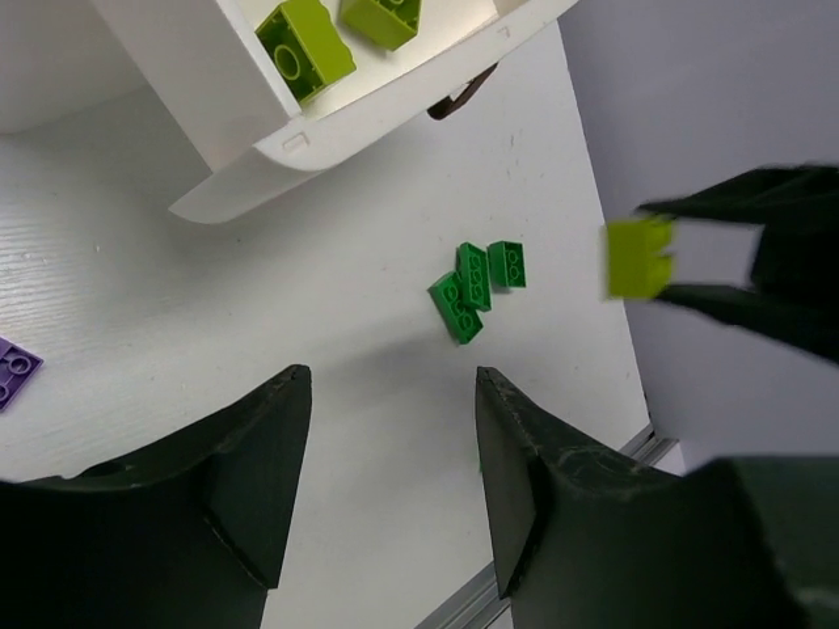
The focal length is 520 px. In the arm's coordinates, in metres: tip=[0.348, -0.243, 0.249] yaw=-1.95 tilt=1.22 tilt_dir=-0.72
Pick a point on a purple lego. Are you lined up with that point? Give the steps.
Purple lego: at (21, 359)
Going straight down, the gripper lands at: (157, 402)
Offset right in the image: about -0.073 m
Offset up in the image: about 0.019 m
Image right, in the arm's axes = (cos(yaw), sin(yaw)) = (cos(-1.95), sin(-1.95)) = (-0.370, -0.929)
Image up, in the arm's axes = (-sin(yaw), cos(yaw)) = (0.929, -0.370)
Move = offset right * image right + offset up * image up = -0.073 * (-0.370, -0.929) + 0.019 * (0.929, -0.370) = (0.045, 0.061) m
Target = tip + move = (0.348, -0.243) + (0.045, 0.061) = (0.393, -0.182) m
Distance to move = sqrt(0.045^2 + 0.061^2) = 0.076 m
Lined up (within 0.02 m)? 0.076 >= 0.02, so no
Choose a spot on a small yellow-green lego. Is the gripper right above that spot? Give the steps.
Small yellow-green lego: at (639, 269)
Going straight down, the gripper lands at: (157, 402)
Offset right in the image: about 0.108 m
Offset up in the image: about 0.048 m
Image right, in the arm's axes = (cos(yaw), sin(yaw)) = (cos(-1.95), sin(-1.95)) = (-0.370, -0.929)
Image up, in the arm's axes = (-sin(yaw), cos(yaw)) = (0.929, -0.370)
Move = offset right * image right + offset up * image up = 0.108 * (-0.370, -0.929) + 0.048 * (0.929, -0.370) = (0.005, -0.118) m
Target = tip + move = (0.348, -0.243) + (0.005, -0.118) = (0.353, -0.361) m
Distance to move = sqrt(0.005^2 + (-0.118)^2) = 0.118 m
Lined up (within 0.02 m)? 0.118 >= 0.02, so no
